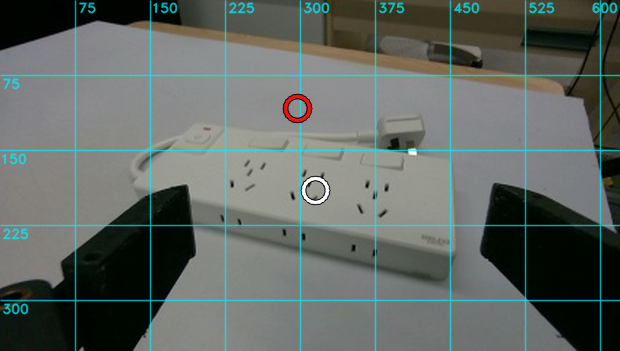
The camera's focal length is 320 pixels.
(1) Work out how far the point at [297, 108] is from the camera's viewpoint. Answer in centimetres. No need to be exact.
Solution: ~34 centimetres
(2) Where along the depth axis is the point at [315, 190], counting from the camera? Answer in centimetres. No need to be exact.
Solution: ~21 centimetres
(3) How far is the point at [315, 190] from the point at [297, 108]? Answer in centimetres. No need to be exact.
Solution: ~16 centimetres
